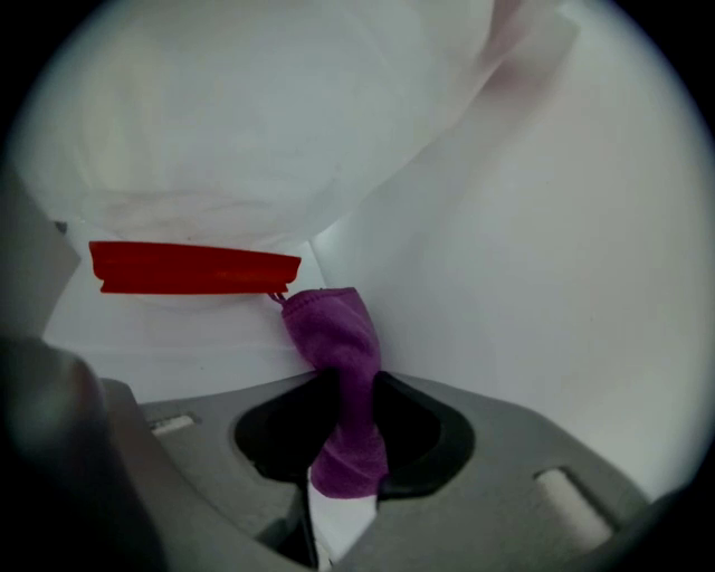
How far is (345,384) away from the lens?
9.3cm

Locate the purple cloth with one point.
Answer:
(335, 340)

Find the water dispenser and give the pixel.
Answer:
(167, 324)
